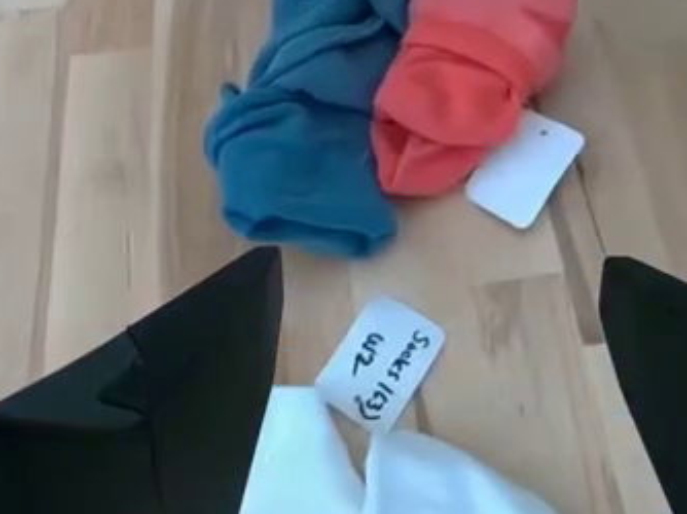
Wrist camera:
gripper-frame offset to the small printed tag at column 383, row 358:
Left by 1 centimeter, down by 11 centimeters, forward by 13 centimeters
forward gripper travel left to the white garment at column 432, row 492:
7 centimeters
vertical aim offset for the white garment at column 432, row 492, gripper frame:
Down by 12 centimeters
